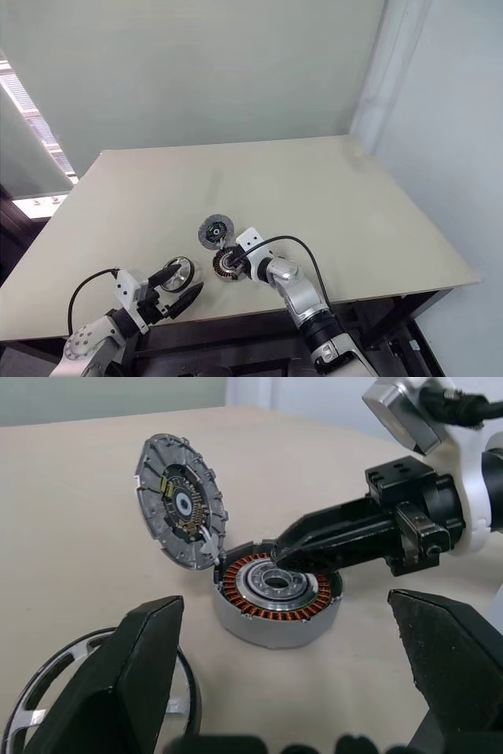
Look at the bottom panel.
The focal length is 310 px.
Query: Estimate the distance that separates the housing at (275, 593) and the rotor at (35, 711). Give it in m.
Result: Approximately 0.131 metres
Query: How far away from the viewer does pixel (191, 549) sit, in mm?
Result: Approximately 190 millimetres
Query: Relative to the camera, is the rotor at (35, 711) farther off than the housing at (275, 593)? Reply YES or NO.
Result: NO
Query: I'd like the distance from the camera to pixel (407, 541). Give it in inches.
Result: Approximately 6.7 inches
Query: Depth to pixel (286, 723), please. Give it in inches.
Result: Approximately 6.0 inches
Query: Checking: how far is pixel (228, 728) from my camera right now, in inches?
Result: Approximately 5.7 inches
